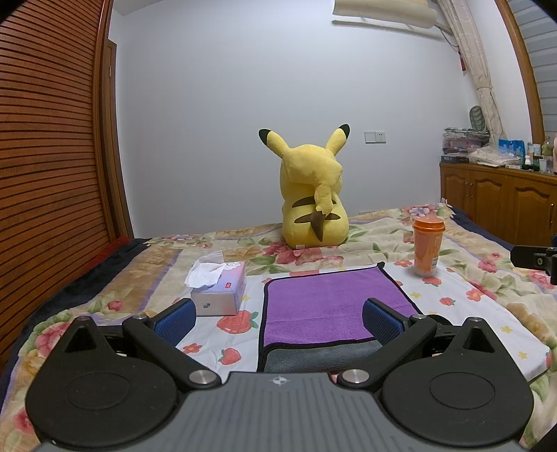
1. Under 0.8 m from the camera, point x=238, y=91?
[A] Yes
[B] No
B
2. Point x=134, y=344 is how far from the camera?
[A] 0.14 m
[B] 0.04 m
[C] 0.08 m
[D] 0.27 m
C
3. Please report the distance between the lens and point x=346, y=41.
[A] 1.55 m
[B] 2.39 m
A
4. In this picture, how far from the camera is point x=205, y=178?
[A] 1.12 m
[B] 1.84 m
B
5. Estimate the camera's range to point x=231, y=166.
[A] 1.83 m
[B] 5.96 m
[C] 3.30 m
A
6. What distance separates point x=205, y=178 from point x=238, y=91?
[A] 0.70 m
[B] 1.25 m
A
